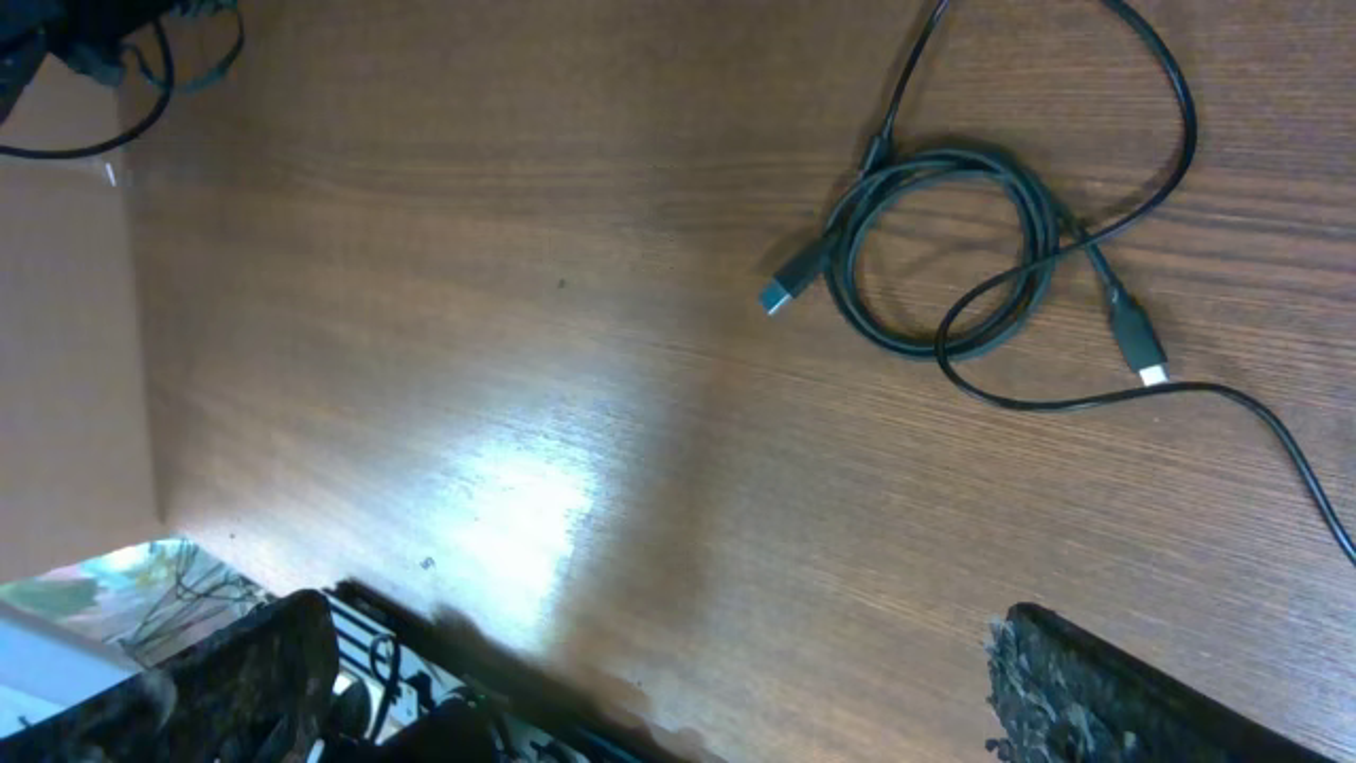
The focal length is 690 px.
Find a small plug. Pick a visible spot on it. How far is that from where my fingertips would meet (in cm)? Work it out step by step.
Where the fingertips would meet: pixel (670, 634), depth ≈ 9.5 cm
Small plug: pixel (1132, 329), depth ≈ 25.5 cm
Ahead = object depth - fingertip depth = 25.5 - 9.5 = 16.0 cm
Right of the fingertips ≈ 17.2 cm
Down from the fingertips ≈ -5.4 cm
Total distance = √(ahead² + right² + down²) = √(16.0² + 17.2² + (-5.4)²) = 24.1 cm
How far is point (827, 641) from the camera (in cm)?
35.0
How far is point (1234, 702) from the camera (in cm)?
26.1
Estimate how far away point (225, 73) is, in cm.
56.5
